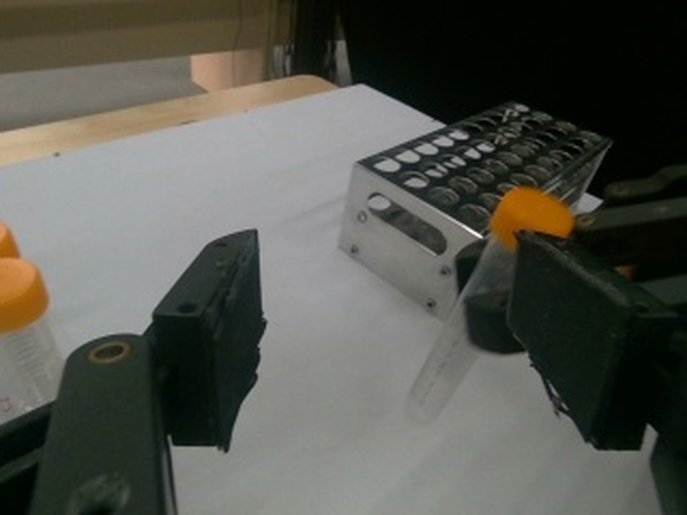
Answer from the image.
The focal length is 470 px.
Depth of point (x=335, y=455) from the viewer?
A) 0.16 m
B) 0.23 m
C) 0.35 m
B
quick q: point (x=129, y=325) under 0.5 m from the cam?
A) Yes
B) No
A
Looking at this photo, what's the depth of point (x=398, y=434)?
A) 0.25 m
B) 0.43 m
A
Is point (x=284, y=387) or point (x=627, y=256) the nearer one?
A) point (x=627, y=256)
B) point (x=284, y=387)
A
